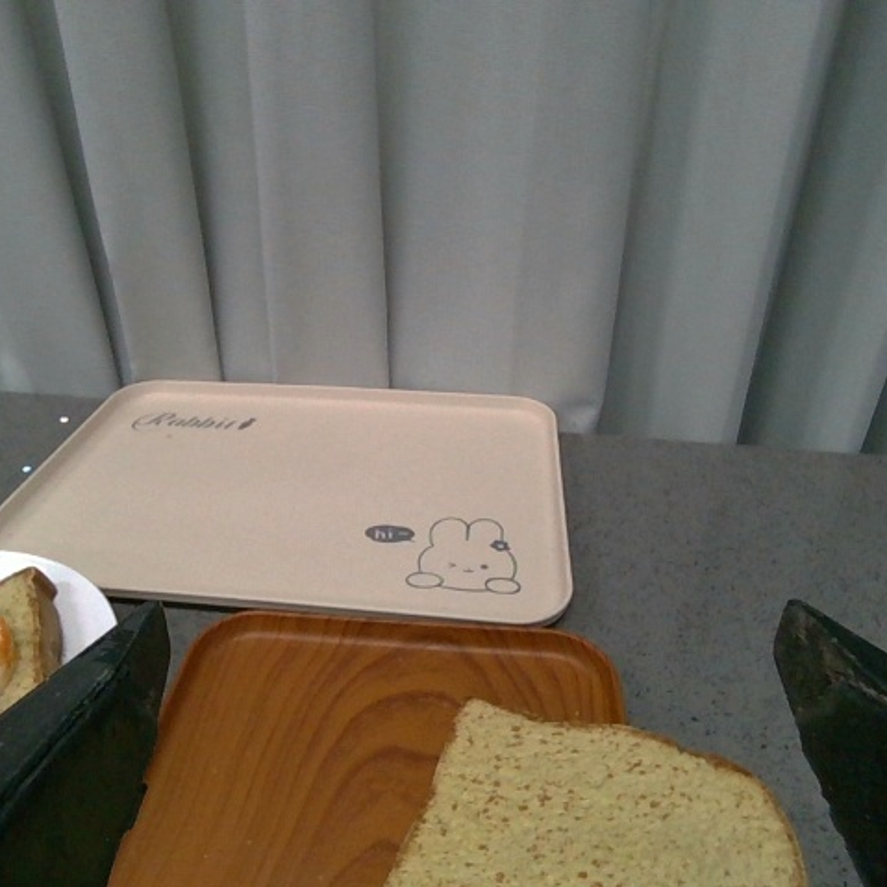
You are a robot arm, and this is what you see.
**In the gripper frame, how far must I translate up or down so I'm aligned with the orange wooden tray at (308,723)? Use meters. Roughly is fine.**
down 0.22m

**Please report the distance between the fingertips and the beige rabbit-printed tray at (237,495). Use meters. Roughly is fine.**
0.44m

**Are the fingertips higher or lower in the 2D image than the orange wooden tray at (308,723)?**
higher

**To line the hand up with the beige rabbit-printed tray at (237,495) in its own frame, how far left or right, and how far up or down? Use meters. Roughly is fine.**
left 0.12m and down 0.22m

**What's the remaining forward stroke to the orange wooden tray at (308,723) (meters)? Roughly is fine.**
0.17m

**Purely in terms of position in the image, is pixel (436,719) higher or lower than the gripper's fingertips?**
lower

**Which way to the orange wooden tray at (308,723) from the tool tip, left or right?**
left

